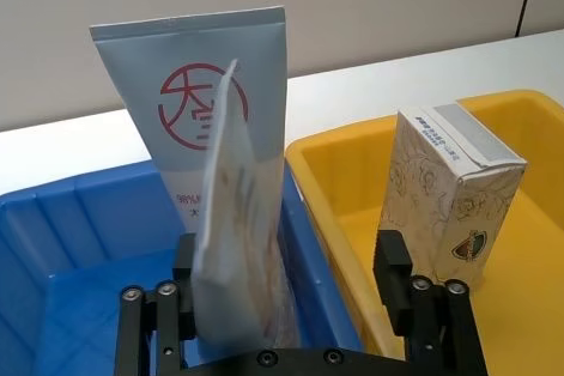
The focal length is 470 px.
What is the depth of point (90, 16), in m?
0.399
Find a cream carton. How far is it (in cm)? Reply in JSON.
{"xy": [455, 174], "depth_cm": 20.1}
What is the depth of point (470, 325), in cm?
14.3
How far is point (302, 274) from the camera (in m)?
0.220
